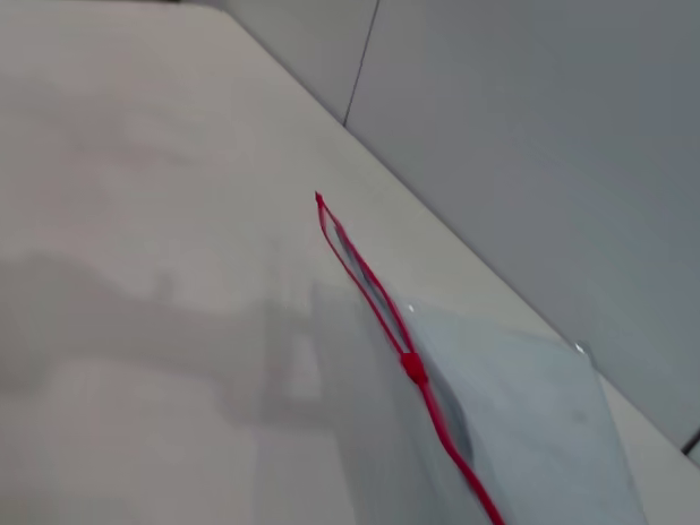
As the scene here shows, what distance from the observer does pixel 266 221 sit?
0.486 m

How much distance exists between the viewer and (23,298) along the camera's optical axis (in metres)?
0.372

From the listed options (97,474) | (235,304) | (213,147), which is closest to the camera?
(97,474)

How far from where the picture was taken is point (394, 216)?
1.760 feet

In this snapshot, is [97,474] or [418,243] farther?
[418,243]

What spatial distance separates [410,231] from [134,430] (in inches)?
10.63

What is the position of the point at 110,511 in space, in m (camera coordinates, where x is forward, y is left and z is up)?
(0.291, 0.100, -0.105)

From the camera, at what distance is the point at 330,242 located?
0.484m

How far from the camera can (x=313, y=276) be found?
449 millimetres

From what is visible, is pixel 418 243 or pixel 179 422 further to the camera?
pixel 418 243

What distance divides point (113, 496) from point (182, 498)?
2.9 cm

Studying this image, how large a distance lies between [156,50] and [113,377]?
0.410 m

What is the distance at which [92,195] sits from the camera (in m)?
0.456

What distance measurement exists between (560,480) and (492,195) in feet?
0.714

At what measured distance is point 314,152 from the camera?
0.582 metres

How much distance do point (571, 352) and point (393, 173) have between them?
224 millimetres

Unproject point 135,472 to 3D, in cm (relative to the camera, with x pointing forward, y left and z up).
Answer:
(30.8, 9.5, -9.3)

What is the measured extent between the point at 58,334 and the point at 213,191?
172 millimetres

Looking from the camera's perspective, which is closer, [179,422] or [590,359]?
[179,422]

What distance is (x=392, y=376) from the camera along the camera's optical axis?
396 mm

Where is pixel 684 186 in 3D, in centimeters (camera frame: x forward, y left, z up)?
(38.7, -18.8, 4.3)

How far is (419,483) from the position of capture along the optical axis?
343 mm

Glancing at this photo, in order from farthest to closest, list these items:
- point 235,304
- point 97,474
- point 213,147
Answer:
point 213,147
point 235,304
point 97,474
